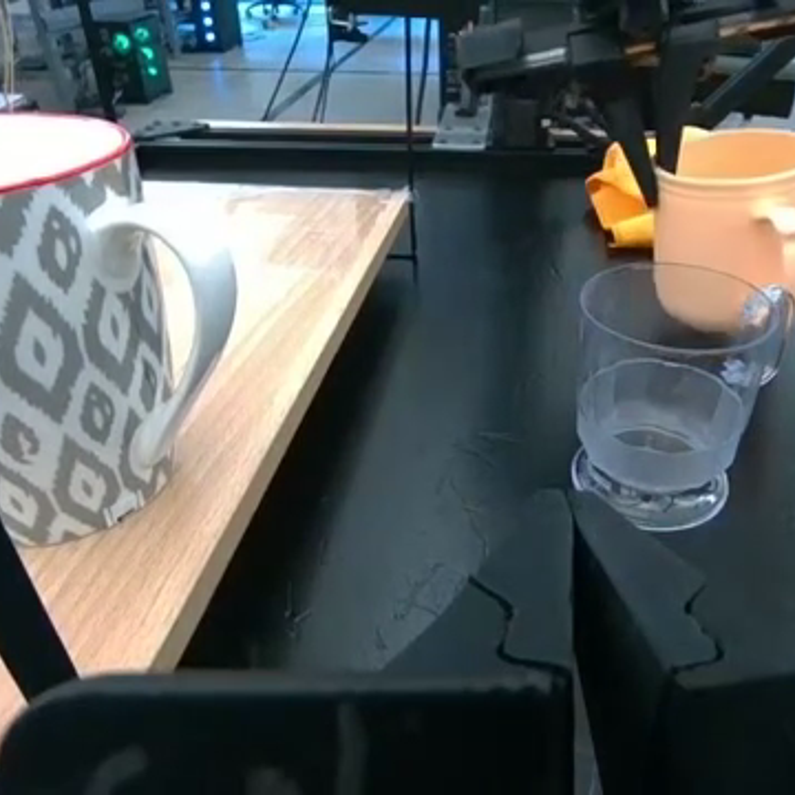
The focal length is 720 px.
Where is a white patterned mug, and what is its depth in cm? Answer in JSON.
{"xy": [3, 221], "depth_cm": 15.4}
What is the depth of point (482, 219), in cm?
56.7
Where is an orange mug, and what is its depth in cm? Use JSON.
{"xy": [734, 217], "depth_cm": 35.1}
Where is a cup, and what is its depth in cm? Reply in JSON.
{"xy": [670, 372], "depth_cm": 25.3}
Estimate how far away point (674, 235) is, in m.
0.371
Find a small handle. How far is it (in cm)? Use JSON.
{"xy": [122, 219], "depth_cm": 17.1}
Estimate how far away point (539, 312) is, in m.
0.437
